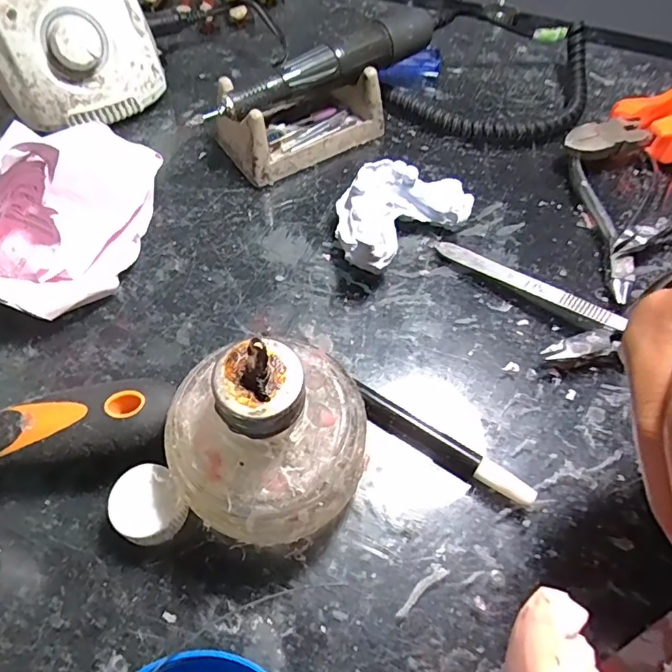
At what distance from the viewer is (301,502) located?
0.169m

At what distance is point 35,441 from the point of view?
19.2cm

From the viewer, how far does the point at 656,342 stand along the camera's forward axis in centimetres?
13.7

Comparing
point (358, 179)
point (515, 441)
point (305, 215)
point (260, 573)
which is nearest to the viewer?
point (260, 573)

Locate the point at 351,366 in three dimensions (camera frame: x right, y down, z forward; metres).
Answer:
(0.007, 0.015, 0.245)

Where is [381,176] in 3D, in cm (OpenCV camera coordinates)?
(2.5, -8.9, 27.8)

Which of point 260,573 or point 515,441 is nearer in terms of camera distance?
point 260,573

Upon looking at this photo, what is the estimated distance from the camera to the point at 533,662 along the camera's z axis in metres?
0.114

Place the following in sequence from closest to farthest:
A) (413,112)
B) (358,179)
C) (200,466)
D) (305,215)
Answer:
(200,466)
(358,179)
(305,215)
(413,112)

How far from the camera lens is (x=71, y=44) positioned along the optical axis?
0.287 m

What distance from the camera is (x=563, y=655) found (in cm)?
11.4

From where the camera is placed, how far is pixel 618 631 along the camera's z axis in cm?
18.7

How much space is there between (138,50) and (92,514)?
11.46 inches

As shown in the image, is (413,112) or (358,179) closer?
(358,179)

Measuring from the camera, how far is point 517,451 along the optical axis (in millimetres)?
226

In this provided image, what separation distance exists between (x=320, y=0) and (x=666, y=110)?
303 millimetres

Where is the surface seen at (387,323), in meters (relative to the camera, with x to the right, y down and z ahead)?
(0.026, -0.007, 0.261)

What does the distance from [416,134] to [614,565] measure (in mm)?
272

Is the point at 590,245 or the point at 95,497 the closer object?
the point at 95,497

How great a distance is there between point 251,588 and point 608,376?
0.186 m

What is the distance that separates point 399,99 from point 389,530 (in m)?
0.282

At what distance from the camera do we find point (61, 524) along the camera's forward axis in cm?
20.1

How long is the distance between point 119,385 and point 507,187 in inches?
9.87
